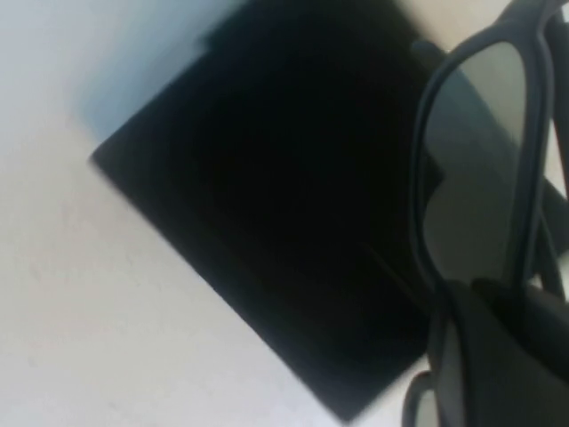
[INFO] the point at (x=435, y=52) depth value: 22.9 cm
[INFO] nearest to cam (the point at (x=335, y=128)|the point at (x=147, y=373)): the point at (x=335, y=128)
[INFO] the point at (x=155, y=382) observed depth: 27.1 cm
[INFO] the point at (x=152, y=247) z distance from camera: 26.4 cm
[INFO] the point at (x=151, y=61) depth estimate: 25.6 cm
[INFO] depth of the point at (x=142, y=306): 26.8 cm
